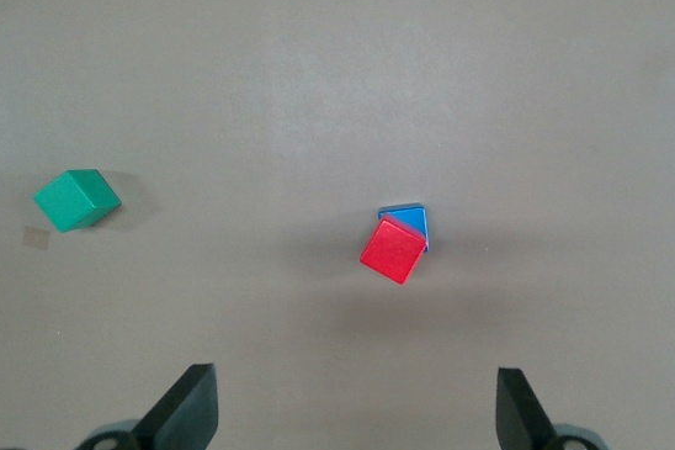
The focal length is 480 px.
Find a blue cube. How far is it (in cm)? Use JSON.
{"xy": [409, 217], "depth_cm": 50.6}
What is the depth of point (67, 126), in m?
0.541
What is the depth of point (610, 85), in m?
0.542
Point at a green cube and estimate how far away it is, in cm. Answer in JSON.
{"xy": [78, 199], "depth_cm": 49.9}
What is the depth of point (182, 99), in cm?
53.9
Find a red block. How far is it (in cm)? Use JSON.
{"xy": [394, 252], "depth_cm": 46.2}
